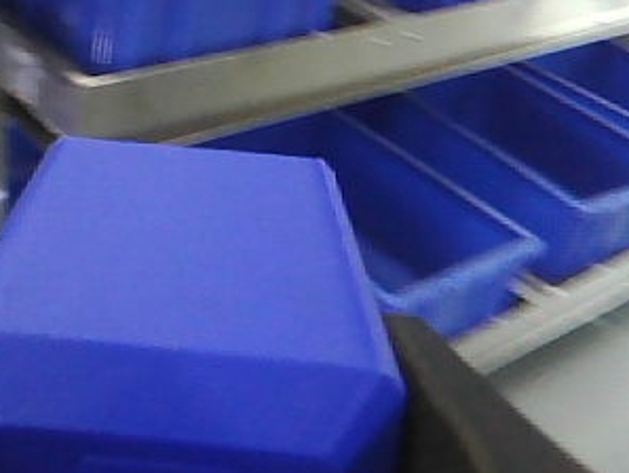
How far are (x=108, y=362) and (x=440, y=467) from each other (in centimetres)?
3.0

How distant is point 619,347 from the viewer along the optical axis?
6.623 feet

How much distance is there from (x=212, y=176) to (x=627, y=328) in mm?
2023

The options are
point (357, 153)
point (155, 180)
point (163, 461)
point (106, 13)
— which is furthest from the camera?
point (357, 153)

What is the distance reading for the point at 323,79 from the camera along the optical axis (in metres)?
1.076

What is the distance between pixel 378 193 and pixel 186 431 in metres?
1.590

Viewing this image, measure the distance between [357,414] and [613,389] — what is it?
1.919 metres

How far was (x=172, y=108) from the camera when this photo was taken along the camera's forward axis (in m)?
0.956

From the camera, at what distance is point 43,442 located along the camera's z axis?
90 mm

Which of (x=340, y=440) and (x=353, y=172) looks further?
(x=353, y=172)

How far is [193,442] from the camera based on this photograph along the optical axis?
92 millimetres

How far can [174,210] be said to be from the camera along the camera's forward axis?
0.129 m

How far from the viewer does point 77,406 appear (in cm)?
9.2

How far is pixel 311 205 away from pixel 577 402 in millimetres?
1835

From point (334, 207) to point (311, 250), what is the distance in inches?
0.50

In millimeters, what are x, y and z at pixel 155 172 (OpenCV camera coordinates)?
(-21, -8, 138)

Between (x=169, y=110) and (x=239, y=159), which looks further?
(x=169, y=110)

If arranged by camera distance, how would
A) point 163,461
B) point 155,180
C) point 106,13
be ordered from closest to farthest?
point 163,461
point 155,180
point 106,13

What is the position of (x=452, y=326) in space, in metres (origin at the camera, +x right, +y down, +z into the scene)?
(0.191, 0.124, 1.538)

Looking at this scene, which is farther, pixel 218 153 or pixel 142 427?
pixel 218 153

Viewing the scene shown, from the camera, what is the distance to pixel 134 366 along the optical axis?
9.6 cm

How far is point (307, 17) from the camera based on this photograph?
104.8 centimetres

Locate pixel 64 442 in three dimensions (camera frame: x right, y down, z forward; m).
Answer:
(-0.022, 0.018, 0.091)
